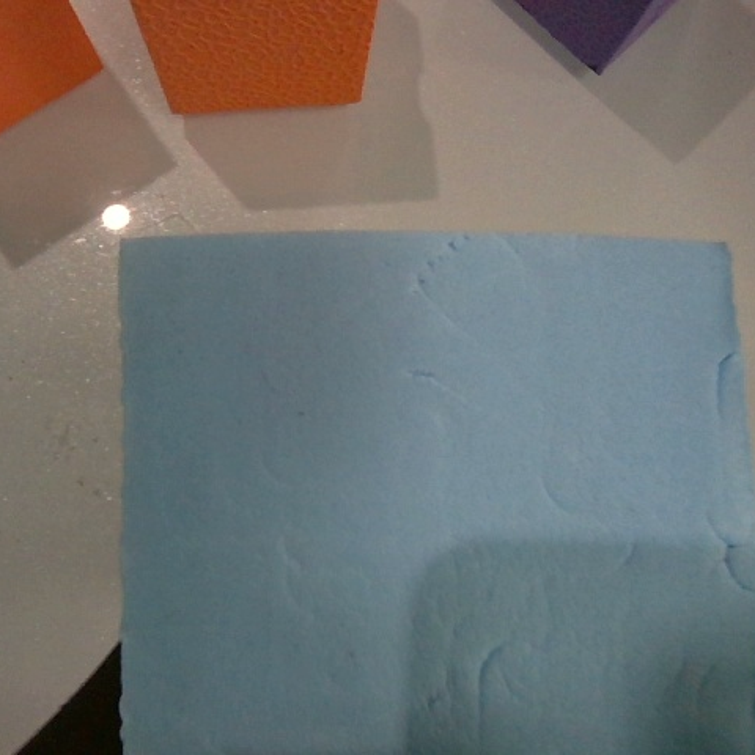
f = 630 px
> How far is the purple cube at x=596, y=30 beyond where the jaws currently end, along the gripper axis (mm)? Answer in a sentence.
The remaining forward travel before the fingers are even with the purple cube at x=596, y=30 is 146 millimetres.
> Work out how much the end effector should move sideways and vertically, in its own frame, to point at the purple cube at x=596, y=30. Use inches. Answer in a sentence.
The in-plane displacement from the gripper axis to the purple cube at x=596, y=30 amounts to 3.2 inches to the right and 2.7 inches up.
